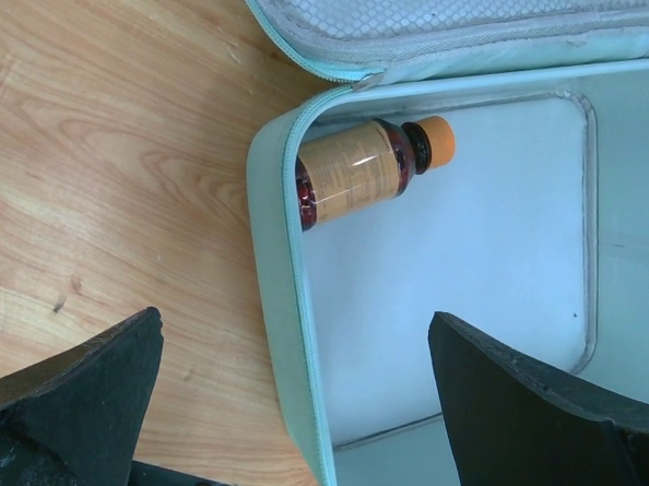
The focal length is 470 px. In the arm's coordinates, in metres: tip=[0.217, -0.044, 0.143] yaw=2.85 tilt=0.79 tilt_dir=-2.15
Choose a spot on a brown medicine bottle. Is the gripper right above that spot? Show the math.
Brown medicine bottle: pixel (360, 164)
Spot straight below the gripper: (231, 264)
Error right in the picture ≈ 0.056 m
Error up in the picture ≈ 0.056 m
Picture right, in the arm's axes = (cos(yaw), sin(yaw)) = (cos(2.85), sin(2.85)) = (-0.958, 0.287)
Picture up, in the arm's axes = (-sin(yaw), cos(yaw)) = (-0.287, -0.958)
Move = error right × picture right + error up × picture up = 0.056 × (-0.958, 0.287) + 0.056 × (-0.287, -0.958) = (-0.070, -0.038) m
Goal = tip + move = (0.217, -0.044) + (-0.070, -0.038) = (0.147, -0.082) m
Length of the move = √((-0.070)² + (-0.038)²) = 0.080 m
Lined up (within 0.02 m)? 0.080 ≥ 0.02, so no
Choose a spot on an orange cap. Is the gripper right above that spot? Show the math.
Orange cap: pixel (434, 125)
Spot straight below the gripper: (231, 264)
Error right in the picture ≈ 0.105 m
Error up in the picture ≈ 0.079 m
Picture right, in the arm's axes = (cos(yaw), sin(yaw)) = (cos(2.85), sin(2.85)) = (-0.958, 0.287)
Picture up, in the arm's axes = (-sin(yaw), cos(yaw)) = (-0.287, -0.958)
Move = error right × picture right + error up × picture up = 0.105 × (-0.958, 0.287) + 0.079 × (-0.287, -0.958) = (-0.123, -0.046) m
Goal = tip + move = (0.217, -0.044) + (-0.123, -0.046) = (0.094, -0.090) m
Length of the move = √((-0.123)² + (-0.046)²) = 0.131 m
Lined up (within 0.02 m)? 0.131 ≥ 0.02, so no
